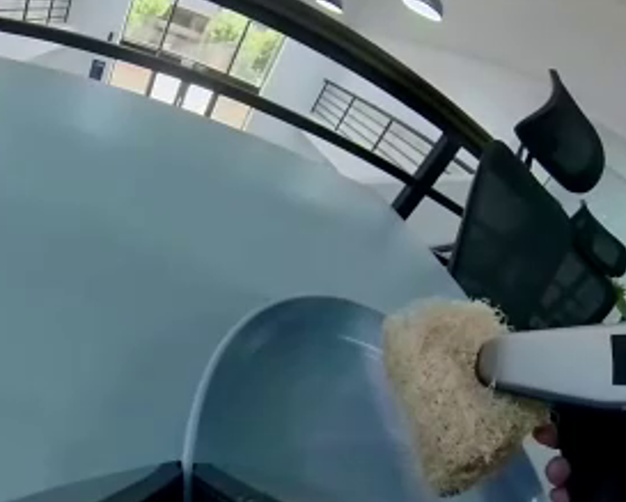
Q: Work out whether the plate located at [315, 397] or the spot at [402, 159] is the more distant one.
A: In this photo, of the plate located at [315, 397] and the spot at [402, 159], the more distant one is the spot at [402, 159].
Q: Need the farther of the spot at [257, 402] and the sponge located at [450, 393] from the camera.
A: Between the spot at [257, 402] and the sponge located at [450, 393], the greater distance from the camera belongs to the sponge located at [450, 393].
Q: Guess how far the spot at [384, 56] is from the lens.
A: By my estimate, the spot at [384, 56] is 31.4 inches from the camera.
Q: Work out how far the spot at [40, 145] is from the camera's viewpoint.
A: From the lens, the spot at [40, 145] is about 8.9 inches away.
